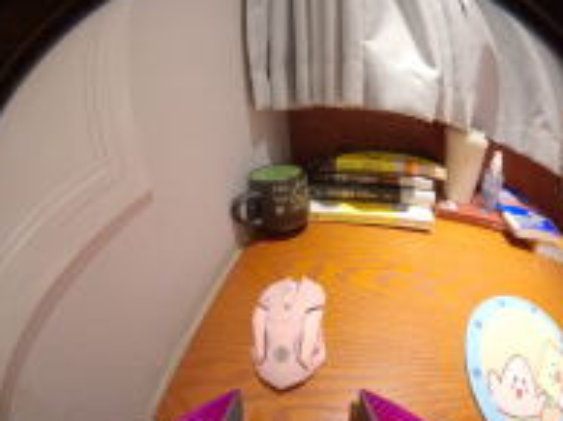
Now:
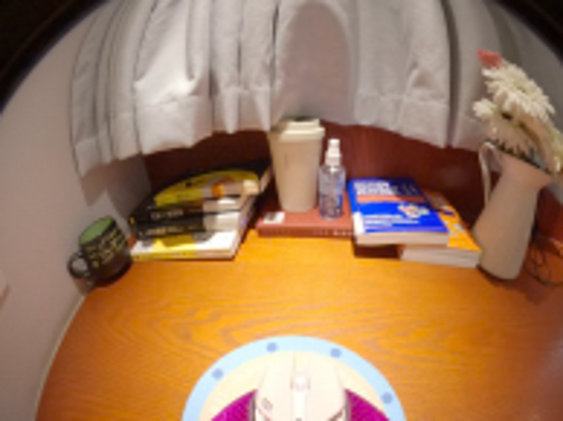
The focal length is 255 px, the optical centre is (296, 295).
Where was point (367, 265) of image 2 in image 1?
[520, 253]
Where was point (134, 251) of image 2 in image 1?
[314, 209]
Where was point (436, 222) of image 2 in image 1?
[551, 227]
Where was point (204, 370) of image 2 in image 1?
[466, 321]
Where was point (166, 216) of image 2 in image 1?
[355, 180]
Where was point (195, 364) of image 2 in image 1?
[454, 318]
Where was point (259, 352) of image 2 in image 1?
[496, 307]
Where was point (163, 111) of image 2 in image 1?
[409, 81]
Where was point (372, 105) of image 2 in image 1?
[505, 129]
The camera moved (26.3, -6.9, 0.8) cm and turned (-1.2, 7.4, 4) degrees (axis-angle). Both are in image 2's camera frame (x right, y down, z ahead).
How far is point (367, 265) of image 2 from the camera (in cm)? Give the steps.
In image 1: (520, 253)
Lens distortion: too large to triangulate
Depth ≈ 36.7 cm
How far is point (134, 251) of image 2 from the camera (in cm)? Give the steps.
In image 1: (314, 209)
Lens distortion: too large to triangulate
Depth ≈ 39.6 cm
